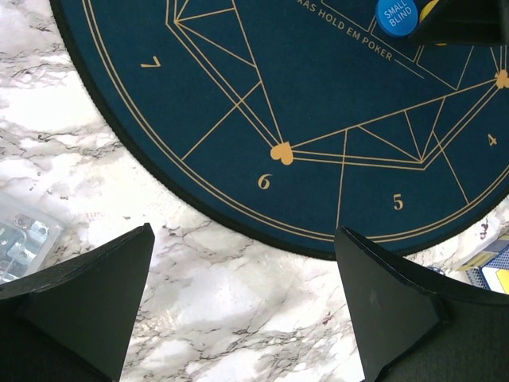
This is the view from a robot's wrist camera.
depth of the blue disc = 33.5cm
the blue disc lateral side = Right
